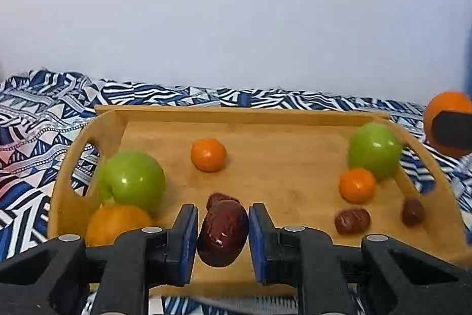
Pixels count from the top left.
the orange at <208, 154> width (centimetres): 3.5
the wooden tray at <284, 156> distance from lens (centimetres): 39.8
